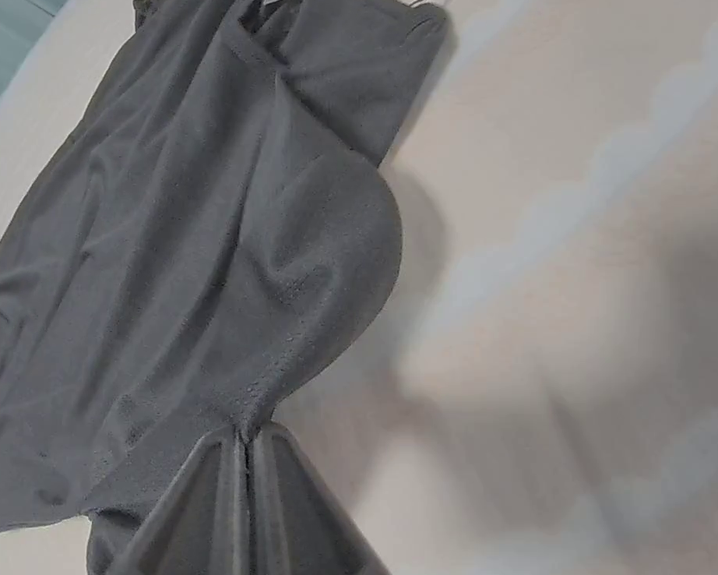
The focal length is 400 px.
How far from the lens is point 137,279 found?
17.2 centimetres

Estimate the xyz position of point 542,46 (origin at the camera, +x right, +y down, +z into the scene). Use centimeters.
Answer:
(6.9, -7.9, 12.6)

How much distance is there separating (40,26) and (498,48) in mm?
1782

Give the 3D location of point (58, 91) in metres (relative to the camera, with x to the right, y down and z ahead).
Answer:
(-0.425, -0.280, 0.429)

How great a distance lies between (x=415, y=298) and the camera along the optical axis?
12.9 cm

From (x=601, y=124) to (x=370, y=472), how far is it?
124 millimetres

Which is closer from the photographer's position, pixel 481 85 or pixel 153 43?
pixel 481 85

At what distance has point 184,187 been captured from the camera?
0.556ft

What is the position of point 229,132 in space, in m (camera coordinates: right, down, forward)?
(-0.058, -0.071, 0.170)

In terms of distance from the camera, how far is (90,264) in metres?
0.22

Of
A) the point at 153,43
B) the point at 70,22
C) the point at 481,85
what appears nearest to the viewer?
the point at 481,85

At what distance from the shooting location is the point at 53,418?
0.20 meters

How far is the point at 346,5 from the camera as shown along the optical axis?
172 millimetres

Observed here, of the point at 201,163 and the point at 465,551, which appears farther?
the point at 201,163

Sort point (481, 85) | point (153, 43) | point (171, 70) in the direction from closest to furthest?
point (481, 85)
point (171, 70)
point (153, 43)

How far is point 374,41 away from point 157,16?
231 millimetres

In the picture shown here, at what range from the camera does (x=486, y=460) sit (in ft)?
0.36

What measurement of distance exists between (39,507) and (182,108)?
24.2 centimetres

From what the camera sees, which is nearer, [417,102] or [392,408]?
[392,408]

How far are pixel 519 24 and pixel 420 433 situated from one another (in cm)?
14.3

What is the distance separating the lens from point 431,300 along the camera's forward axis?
0.13m

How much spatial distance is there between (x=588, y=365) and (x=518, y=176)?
0.188 ft

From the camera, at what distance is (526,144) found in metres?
0.12
